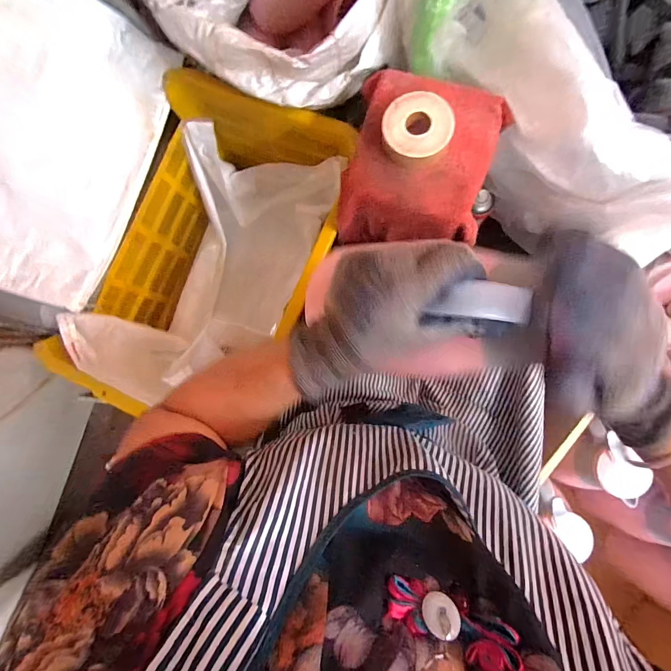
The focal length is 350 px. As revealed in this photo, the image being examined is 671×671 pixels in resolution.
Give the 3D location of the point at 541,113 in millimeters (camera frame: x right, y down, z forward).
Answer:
(303, -325, 519)

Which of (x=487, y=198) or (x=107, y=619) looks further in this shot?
(x=487, y=198)

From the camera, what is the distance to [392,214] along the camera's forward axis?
0.552 metres

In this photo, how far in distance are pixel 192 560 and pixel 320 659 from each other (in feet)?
0.237

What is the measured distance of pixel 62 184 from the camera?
66.9 cm

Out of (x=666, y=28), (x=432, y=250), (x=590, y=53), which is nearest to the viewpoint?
(x=432, y=250)

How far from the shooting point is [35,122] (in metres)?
0.705

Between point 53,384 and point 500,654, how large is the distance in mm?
941

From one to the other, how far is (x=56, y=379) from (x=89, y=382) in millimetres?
239

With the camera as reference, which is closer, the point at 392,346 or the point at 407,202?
the point at 392,346

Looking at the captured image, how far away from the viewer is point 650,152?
0.460 metres

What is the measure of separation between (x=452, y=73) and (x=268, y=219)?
472 mm

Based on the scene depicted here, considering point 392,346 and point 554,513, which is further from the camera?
point 554,513

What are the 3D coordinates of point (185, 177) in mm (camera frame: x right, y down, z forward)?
(-344, -363, 814)

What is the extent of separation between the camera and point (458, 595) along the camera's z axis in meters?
0.206

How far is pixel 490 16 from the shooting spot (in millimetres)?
546

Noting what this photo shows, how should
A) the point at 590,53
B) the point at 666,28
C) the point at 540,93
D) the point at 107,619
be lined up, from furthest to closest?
the point at 666,28 > the point at 540,93 > the point at 590,53 > the point at 107,619

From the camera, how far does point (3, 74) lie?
658 mm

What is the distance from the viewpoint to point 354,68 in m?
0.594

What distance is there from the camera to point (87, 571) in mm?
153

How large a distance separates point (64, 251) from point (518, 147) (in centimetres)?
83.7

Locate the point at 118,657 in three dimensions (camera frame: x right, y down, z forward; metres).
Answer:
(-0.085, 0.126, 0.139)

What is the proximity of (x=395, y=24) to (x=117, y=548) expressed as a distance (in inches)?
28.92
